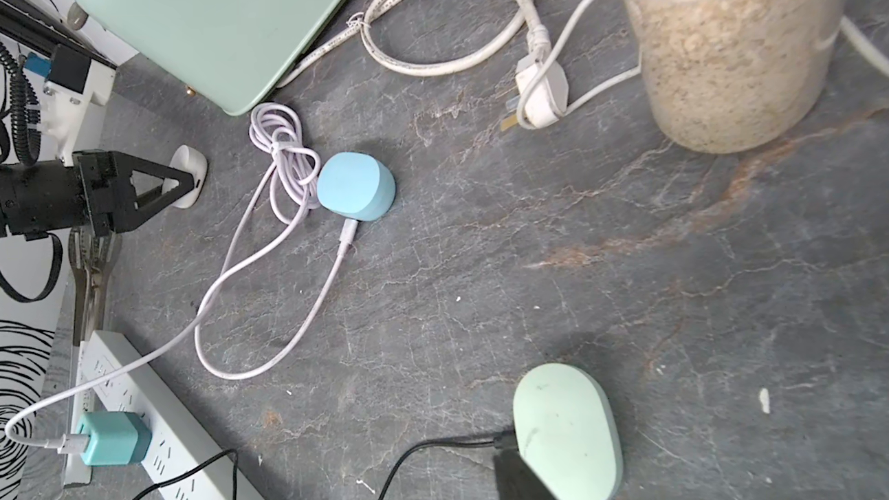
I'd like the distance from the camera to the mint-green oval earbud case at (566, 445).
A. 8.5 in B. 5.8 in

A.

Quick one: is the sky-blue rounded case at (355, 184) under 1 in wide?
A. Yes B. No

B.

